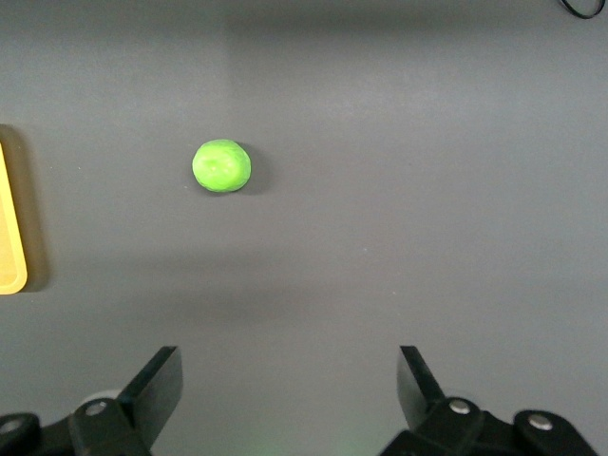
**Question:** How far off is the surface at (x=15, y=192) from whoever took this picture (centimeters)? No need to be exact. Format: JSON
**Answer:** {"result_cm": 56}

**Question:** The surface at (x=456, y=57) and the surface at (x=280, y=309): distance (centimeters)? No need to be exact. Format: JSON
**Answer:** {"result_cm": 46}

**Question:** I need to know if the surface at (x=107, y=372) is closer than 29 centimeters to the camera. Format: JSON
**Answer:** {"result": false}

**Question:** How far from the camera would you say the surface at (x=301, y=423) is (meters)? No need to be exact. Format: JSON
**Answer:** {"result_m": 0.65}

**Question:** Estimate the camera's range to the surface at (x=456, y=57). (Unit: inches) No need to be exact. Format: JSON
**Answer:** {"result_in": 20}

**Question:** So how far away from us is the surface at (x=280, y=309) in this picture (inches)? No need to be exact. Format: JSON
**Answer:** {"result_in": 24}

